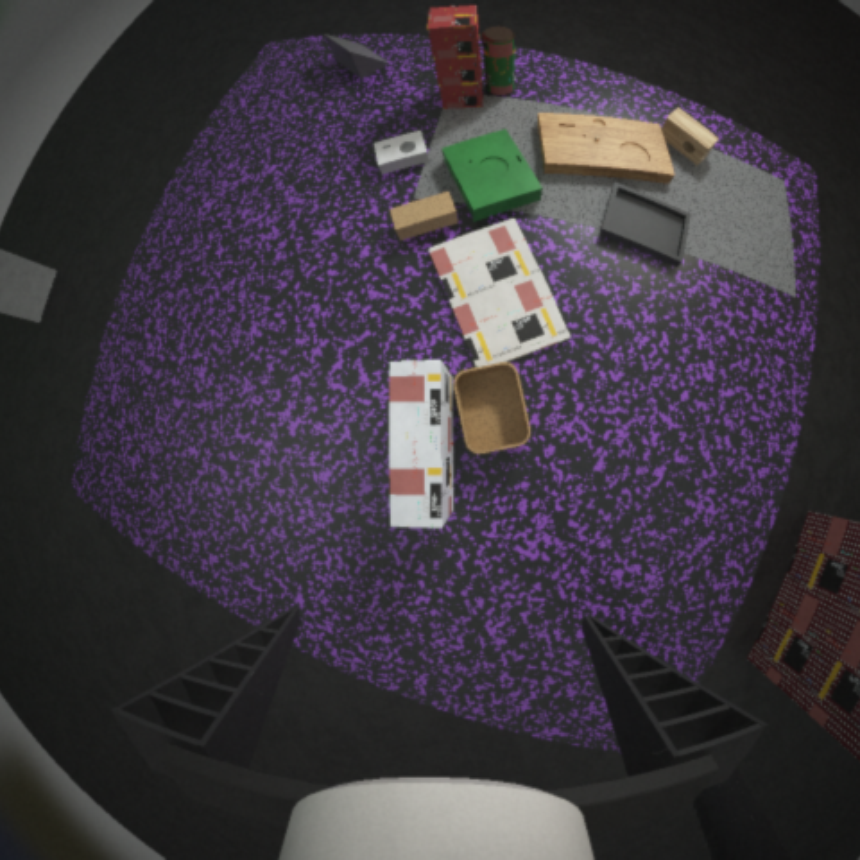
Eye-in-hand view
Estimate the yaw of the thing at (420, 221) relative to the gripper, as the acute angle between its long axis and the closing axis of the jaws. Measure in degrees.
17 deg
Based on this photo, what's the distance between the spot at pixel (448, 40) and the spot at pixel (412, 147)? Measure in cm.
20 cm
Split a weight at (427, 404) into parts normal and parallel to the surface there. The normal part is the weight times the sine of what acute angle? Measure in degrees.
90 deg
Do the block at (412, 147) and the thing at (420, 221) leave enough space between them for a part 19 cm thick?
No
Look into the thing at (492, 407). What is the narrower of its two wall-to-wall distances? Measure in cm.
8 cm
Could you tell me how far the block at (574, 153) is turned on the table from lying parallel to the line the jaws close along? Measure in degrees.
2 deg
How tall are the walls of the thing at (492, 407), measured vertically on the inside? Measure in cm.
4 cm
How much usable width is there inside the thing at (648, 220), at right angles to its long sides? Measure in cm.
8 cm
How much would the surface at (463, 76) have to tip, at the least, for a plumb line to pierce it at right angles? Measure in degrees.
90 deg
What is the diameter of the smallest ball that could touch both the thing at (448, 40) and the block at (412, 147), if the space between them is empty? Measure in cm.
8 cm
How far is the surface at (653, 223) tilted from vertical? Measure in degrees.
90 deg
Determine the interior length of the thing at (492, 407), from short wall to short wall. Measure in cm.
10 cm
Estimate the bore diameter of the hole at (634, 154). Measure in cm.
5 cm
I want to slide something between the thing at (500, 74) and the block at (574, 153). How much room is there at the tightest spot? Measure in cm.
9 cm
